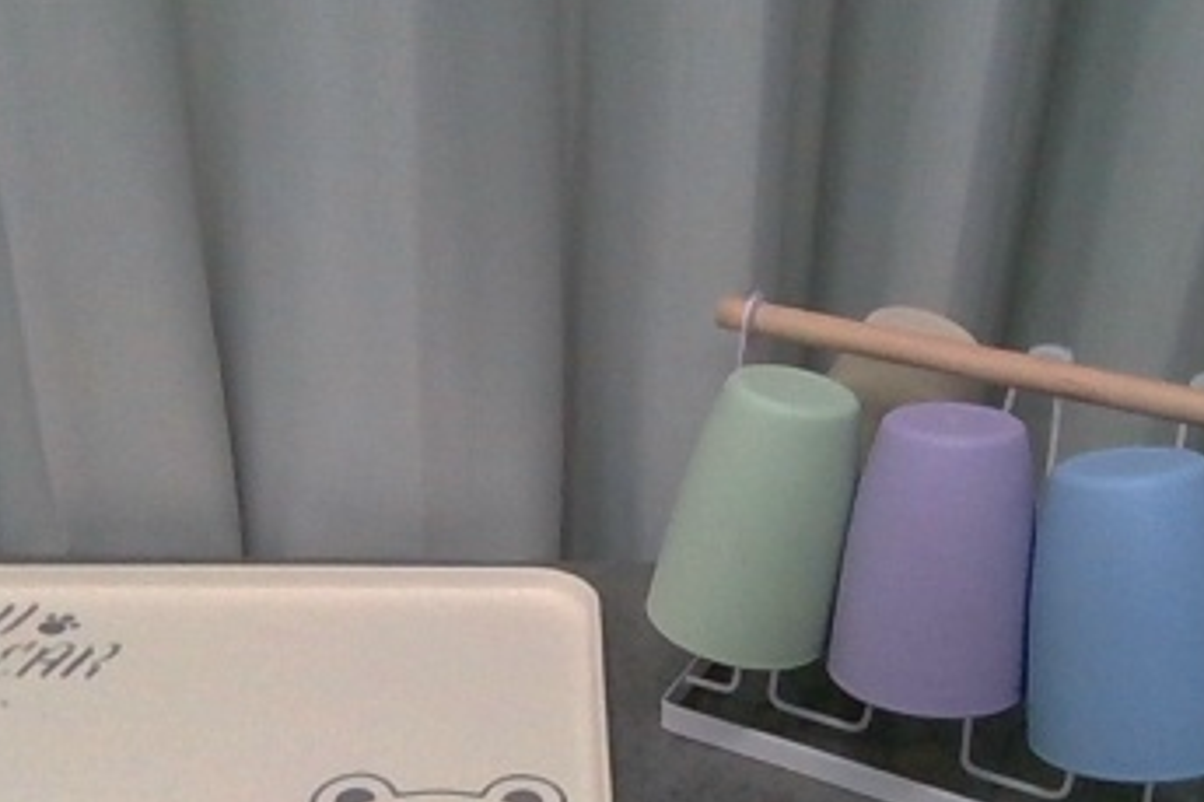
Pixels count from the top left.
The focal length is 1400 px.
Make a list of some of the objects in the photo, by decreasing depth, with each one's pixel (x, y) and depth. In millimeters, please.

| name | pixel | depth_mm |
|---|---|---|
| plastic cup | [883, 386] | 570 |
| plastic cup | [747, 565] | 551 |
| plastic cup | [932, 593] | 522 |

